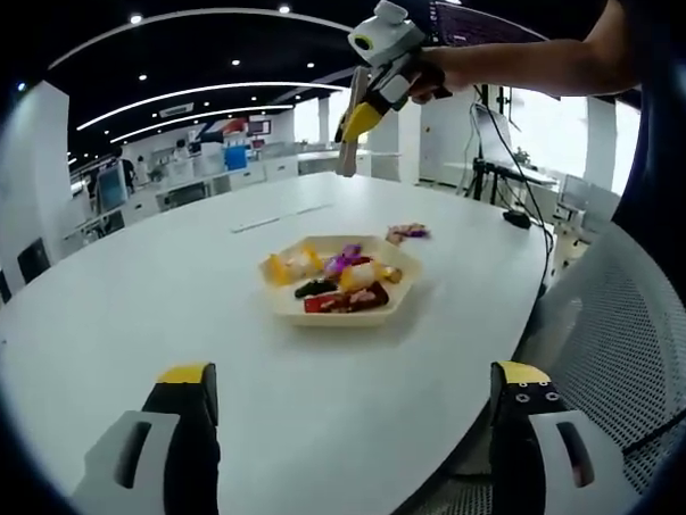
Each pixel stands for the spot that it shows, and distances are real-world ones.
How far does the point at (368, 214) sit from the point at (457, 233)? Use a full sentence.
The direct distance between the point at (457, 233) and the point at (368, 214) works out to 9.2 inches.

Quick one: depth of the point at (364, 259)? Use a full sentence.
The point at (364, 259) has a depth from the camera of 13.7 inches.

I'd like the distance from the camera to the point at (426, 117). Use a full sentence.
The camera is separated from the point at (426, 117) by 159.6 inches.

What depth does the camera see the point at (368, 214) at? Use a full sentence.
The photo places the point at (368, 214) at a depth of 24.0 inches.

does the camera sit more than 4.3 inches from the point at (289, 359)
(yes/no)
yes

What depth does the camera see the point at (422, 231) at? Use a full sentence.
From where the picture was taken, the point at (422, 231) is about 18.6 inches away.

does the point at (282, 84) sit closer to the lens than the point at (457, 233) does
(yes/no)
no

